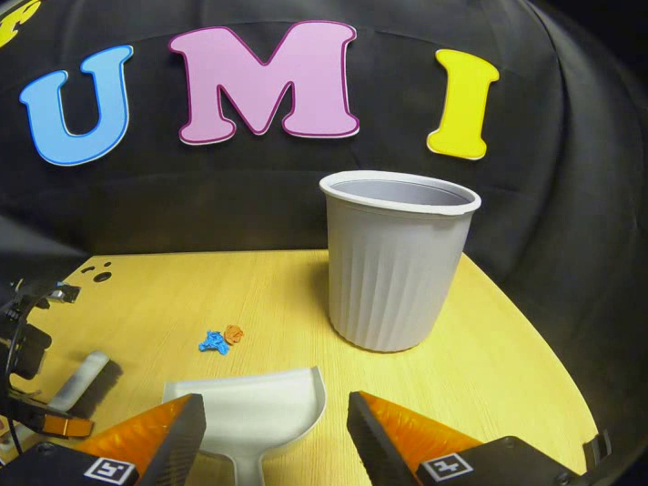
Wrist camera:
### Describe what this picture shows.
A pale ribbed bin, a dustpan and two small crumpled scraps sit on a light wooden table in front of a black cloth with colourful letters, with gripper fingers in the foreground.

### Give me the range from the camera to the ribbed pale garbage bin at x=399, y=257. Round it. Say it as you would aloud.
Thirty-two centimetres

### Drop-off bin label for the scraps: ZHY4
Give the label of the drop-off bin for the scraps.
ZHY4

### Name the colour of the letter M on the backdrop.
The letter M is pink with a darker pink edge.

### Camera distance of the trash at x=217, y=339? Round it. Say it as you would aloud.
Forty centimetres

